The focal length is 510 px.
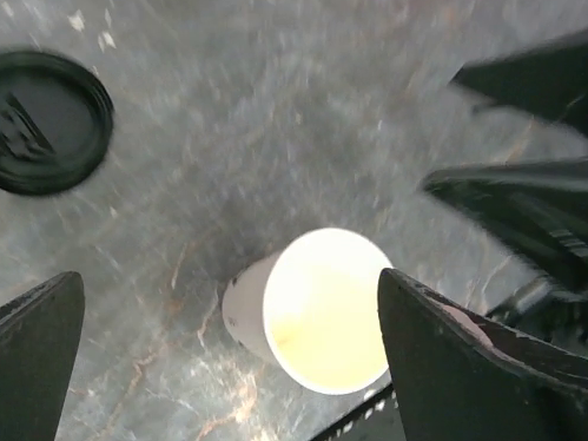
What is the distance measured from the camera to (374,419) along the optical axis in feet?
1.344

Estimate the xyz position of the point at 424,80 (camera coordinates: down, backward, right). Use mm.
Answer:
(-130, -491, 120)

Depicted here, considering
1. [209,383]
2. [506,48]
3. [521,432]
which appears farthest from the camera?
[506,48]

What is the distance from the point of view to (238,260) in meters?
0.379

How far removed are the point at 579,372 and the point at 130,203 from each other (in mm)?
312

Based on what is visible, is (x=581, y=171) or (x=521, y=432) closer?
(x=521, y=432)

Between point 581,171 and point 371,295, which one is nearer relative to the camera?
point 581,171

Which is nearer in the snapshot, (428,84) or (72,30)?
(72,30)

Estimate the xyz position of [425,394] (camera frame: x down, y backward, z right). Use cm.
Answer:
(3.8, -11.6, 2.9)

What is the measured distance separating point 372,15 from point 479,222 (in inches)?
11.93

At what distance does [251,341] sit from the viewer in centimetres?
31.9

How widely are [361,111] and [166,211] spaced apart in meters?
0.196

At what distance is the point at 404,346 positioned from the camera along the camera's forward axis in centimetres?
12.9

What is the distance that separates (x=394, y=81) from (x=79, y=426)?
1.246 ft

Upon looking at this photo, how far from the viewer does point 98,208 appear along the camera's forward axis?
0.338 m

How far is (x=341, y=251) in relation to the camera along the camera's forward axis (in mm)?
293

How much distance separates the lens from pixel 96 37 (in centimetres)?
35.6

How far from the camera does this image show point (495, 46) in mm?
542

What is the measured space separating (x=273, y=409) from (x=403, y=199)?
20.9 cm

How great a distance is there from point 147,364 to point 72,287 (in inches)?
8.81

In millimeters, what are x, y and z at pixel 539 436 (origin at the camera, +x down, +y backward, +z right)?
(30, -75, 34)

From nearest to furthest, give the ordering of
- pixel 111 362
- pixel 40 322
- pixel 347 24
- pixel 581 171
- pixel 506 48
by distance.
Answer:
pixel 40 322, pixel 581 171, pixel 111 362, pixel 347 24, pixel 506 48

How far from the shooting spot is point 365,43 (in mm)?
466
